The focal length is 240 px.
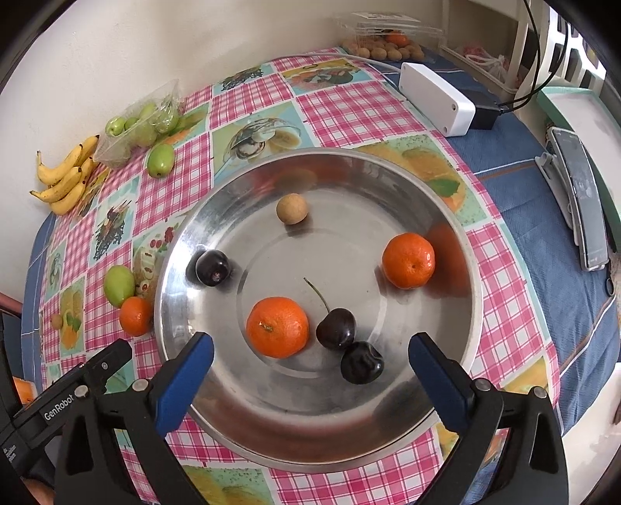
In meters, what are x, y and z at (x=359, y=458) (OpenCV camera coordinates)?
(0.029, 0.110, 0.102)

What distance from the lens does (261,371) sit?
0.161 m

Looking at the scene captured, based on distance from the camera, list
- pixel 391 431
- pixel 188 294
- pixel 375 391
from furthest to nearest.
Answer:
pixel 188 294 → pixel 375 391 → pixel 391 431

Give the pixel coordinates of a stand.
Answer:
(554, 182)

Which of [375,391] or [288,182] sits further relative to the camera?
[288,182]

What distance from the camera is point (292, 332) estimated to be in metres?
0.137

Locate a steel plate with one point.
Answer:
[446, 218]

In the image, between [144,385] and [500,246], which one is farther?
[500,246]

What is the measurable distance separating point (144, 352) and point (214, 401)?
104mm

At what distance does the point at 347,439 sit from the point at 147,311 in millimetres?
194

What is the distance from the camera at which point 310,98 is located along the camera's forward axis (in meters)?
0.254

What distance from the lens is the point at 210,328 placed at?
0.177 meters

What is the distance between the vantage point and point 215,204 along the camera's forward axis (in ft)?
0.608

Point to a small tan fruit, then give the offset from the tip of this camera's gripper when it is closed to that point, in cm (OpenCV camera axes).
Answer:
(292, 209), offset (-1.4, -8.0, 4.8)

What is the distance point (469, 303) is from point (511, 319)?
0.067 m

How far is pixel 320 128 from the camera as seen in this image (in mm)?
232

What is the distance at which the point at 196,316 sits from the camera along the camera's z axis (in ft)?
0.584

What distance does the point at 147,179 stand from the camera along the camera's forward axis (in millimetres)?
266

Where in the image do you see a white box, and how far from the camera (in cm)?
[437,99], 18.4 cm

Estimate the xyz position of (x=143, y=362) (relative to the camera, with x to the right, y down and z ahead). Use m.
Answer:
(-0.164, 0.094, 0.179)

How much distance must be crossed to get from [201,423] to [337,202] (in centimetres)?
19.7
